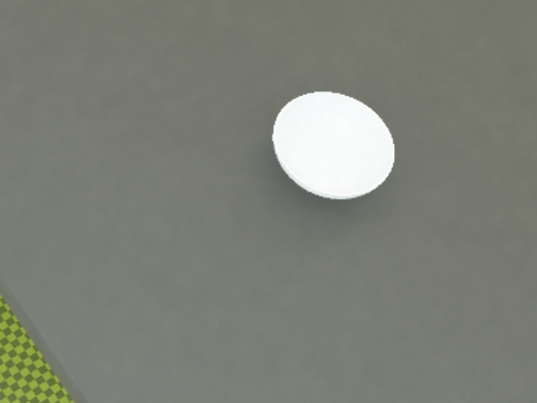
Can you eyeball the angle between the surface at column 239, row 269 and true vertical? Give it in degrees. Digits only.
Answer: 90
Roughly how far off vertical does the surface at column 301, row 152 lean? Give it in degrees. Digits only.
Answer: 90
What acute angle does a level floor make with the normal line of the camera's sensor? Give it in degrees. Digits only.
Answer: 57
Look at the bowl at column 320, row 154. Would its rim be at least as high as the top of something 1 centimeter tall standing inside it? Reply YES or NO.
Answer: YES.
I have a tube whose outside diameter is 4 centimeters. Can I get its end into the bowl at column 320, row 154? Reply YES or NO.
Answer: YES.
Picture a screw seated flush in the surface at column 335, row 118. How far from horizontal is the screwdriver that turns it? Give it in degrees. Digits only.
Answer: 48
